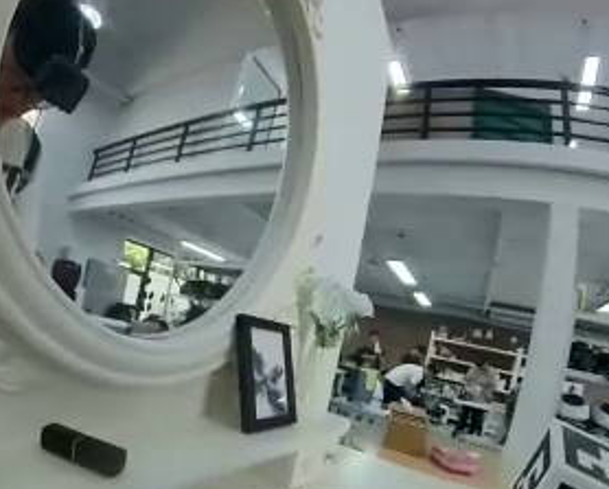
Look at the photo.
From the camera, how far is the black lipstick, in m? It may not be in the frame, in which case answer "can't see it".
0.190 m
